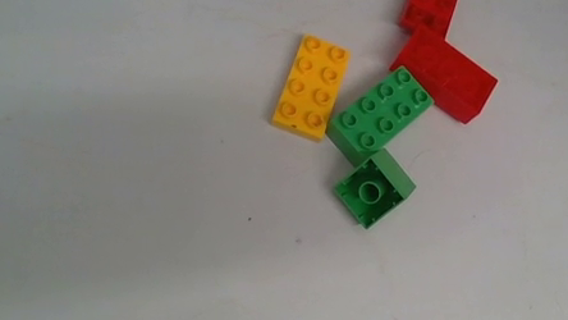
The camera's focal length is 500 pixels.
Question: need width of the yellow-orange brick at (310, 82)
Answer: 32 mm

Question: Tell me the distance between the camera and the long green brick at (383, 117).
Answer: 304 mm

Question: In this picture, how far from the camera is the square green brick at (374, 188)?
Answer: 295 mm

